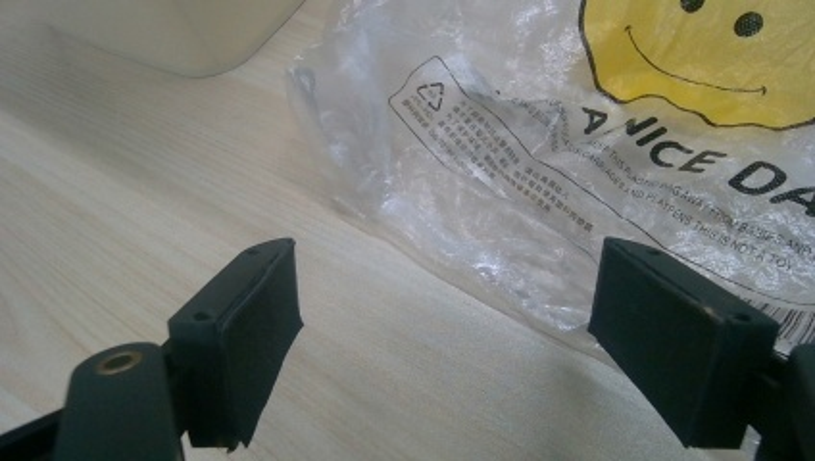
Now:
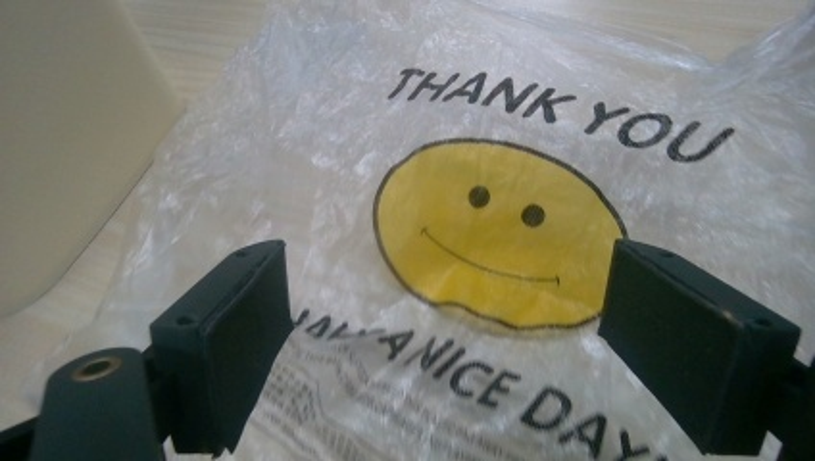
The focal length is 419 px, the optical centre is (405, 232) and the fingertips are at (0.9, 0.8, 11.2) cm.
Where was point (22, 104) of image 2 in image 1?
out of view
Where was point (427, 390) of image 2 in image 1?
[630, 153]
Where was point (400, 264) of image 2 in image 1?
[597, 57]
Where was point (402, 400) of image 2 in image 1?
[607, 155]
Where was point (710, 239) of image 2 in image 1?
out of view
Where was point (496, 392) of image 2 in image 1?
[701, 163]
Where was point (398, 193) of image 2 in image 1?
out of view
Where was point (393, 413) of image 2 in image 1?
[598, 163]
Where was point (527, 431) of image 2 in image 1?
[735, 192]
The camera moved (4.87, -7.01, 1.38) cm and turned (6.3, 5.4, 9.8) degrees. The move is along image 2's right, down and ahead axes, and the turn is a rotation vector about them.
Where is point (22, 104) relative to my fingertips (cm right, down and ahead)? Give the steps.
In image 1: out of view, so can't triangulate
Depth by eye ~ 15.2 cm
Right of the camera ~ -14.1 cm
Down from the camera ~ -4.7 cm
From the fingertips = (right, down, depth) - fingertips = (-14.1, -4.7, 15.2) - (0.9, 0.8, 11.2) = (-15.0, -5.5, 4.0) cm
Would closing now pinch that exact spot? no
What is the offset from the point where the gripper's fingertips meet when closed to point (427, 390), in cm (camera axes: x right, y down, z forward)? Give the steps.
In image 1: (630, 153)
Lens distortion: small
With the camera's turn undone = (630, 153) rotated by (-6.3, -5.4, -9.8) degrees = (566, 171)
Shift in y = 171 - 390 = -219 px
Pixels from centre = 171 - 232 = -61 px
Depth = (focal length * move down - pixels from centre * move ahead) / shift = (419 * (-7.01) - (-61) * 1.38) / (-219) = (-2937.19 - (-84.18)) / (-219) = -2853.01 / (-219) = 13.0 cm
Right of the camera = (x - centre x) * depth / focal length = (427 - 405) * 13.0 / 419 = 0.7 cm
Down from the camera = (y - centre y) * depth / focal length = (390 - 232) * 13.0 / 419 = 4.9 cm
From the fingertips = (right, down, depth) - fingertips = (0.7, 4.9, 13.0) - (0.9, 0.8, 11.2) = (-0.2, 4.1, 1.8) cm
Would closing now pinch that exact spot? no
